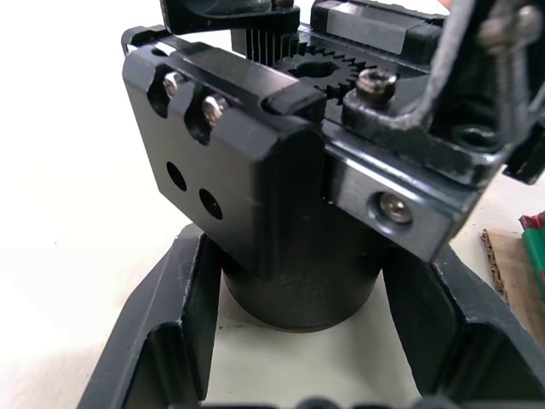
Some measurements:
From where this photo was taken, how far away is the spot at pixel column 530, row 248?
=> From the viewpoint of this photo, the spot at pixel column 530, row 248 is 0.110 metres away.
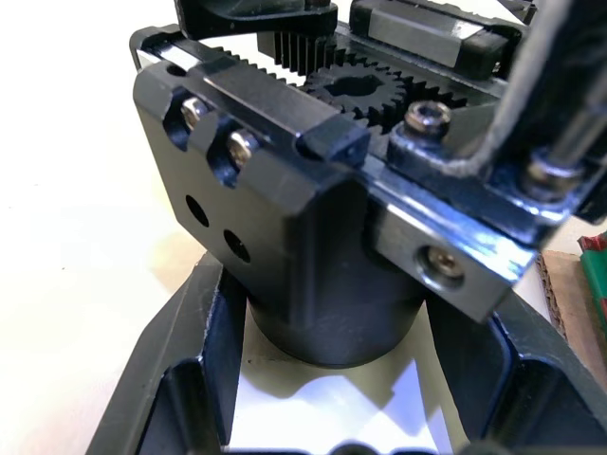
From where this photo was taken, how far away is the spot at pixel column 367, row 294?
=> From the viewpoint of this photo, the spot at pixel column 367, row 294 is 0.065 metres away.
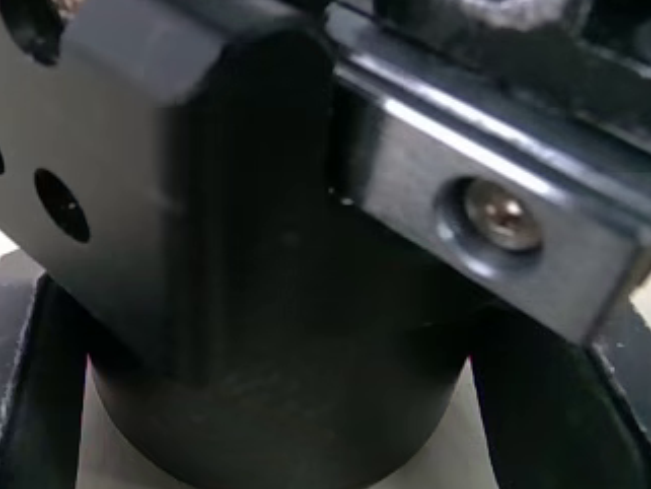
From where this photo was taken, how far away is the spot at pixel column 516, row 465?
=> From the viewpoint of this photo, the spot at pixel column 516, row 465 is 0.082 metres away.
